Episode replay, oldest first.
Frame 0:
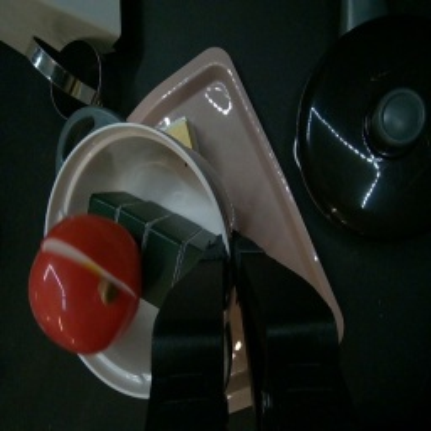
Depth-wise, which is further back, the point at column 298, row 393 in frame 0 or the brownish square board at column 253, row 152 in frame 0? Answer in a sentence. Ranking the point at column 298, row 393 in frame 0 and the brownish square board at column 253, row 152 in frame 0 by depth, the farther comes out as the brownish square board at column 253, row 152 in frame 0.
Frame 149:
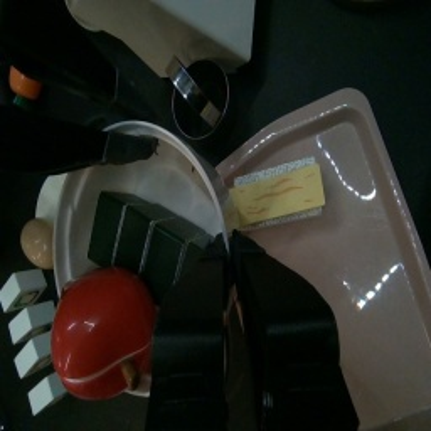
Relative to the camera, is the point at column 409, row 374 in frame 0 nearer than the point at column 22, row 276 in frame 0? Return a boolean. true
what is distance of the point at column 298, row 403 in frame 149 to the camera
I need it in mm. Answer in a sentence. Along the camera's viewing axis, the point at column 298, row 403 in frame 149 is 66 millimeters out.
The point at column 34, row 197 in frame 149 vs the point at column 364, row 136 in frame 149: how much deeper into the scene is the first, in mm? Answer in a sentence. Relative to the camera, the point at column 34, row 197 in frame 149 is deeper than the point at column 364, row 136 in frame 149 by 159 millimeters.
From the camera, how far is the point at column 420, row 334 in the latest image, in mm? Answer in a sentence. The distance between the lens and the point at column 420, row 334 in the latest image is 208 millimeters.
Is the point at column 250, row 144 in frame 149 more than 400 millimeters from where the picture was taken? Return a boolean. false
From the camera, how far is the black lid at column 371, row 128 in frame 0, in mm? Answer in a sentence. The z-distance from the camera to the black lid at column 371, row 128 in frame 0 is 182 millimeters.
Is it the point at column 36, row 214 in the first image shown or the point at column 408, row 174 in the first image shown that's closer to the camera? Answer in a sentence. Of the point at column 36, row 214 in the first image shown and the point at column 408, row 174 in the first image shown, the camera is closer to the point at column 408, row 174 in the first image shown.
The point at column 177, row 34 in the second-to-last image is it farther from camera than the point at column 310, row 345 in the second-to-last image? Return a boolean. true
